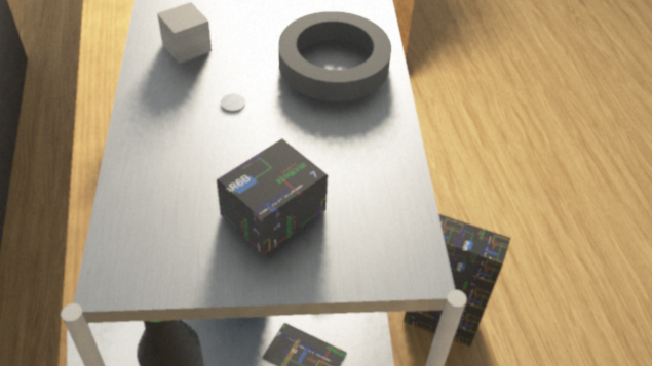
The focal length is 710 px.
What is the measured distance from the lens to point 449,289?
0.532 m

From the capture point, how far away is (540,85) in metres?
2.276

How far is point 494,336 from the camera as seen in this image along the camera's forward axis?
167.3 cm

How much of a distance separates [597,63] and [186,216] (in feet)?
6.932

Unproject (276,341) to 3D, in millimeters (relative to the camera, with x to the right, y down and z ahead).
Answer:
(-58, 188, 838)

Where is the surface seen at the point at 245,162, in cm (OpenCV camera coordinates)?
(-6.2, -1.6, 54.8)

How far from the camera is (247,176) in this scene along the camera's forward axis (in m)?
0.538

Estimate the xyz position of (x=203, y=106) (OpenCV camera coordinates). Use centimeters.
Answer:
(-11.3, -7.1, 65.3)

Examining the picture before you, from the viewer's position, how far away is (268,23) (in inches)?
29.16

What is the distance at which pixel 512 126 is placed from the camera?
214.5 cm

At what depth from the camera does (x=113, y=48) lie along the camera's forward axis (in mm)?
1209

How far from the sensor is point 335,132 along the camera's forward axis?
2.090 ft

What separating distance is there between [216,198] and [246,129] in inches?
3.28

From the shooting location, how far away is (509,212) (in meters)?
1.922
